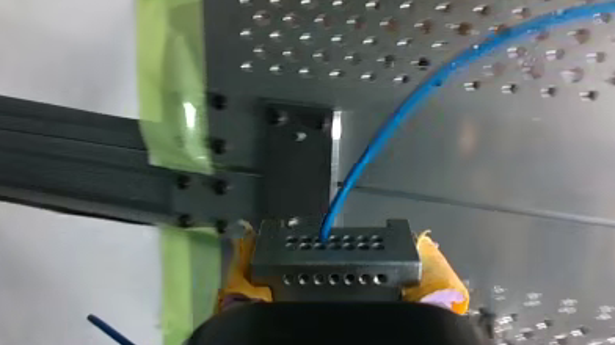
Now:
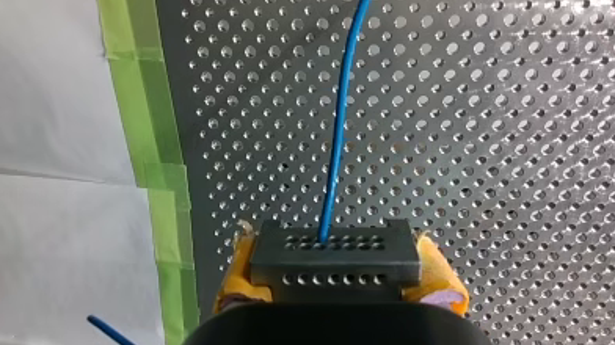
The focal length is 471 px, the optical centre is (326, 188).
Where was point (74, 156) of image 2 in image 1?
out of view
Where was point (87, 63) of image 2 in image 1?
[138, 329]
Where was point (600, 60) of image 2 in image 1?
out of view
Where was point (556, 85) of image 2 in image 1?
out of view
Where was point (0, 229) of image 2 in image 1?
out of view
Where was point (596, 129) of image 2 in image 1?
out of view
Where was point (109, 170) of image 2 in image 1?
out of view
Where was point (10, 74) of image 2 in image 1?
[63, 317]
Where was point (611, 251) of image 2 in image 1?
out of view
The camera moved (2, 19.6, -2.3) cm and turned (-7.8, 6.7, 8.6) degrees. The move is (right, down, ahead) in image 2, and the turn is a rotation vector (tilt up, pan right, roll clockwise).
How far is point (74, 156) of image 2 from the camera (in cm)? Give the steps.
In image 1: out of view, so can't triangulate
Depth by eye ≈ 44.7 cm
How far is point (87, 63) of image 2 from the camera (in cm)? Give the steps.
In image 1: (138, 329)
Lens distortion: small
Corrected for the turn = (138, 329) rotated by (7.8, -6.7, -8.6) degrees = (98, 298)
Shift in y = 298 - 63 = 235 px
Pixels from centre = 298 - 188 = 110 px
Depth = (focal length * move down - pixels from centre * move ahead) / shift = (471 * 19.6 - 110 * (-2.3)) / 235 = (9231.6 - (-253)) / 235 = 9484.6 / 235 = 40.4 cm
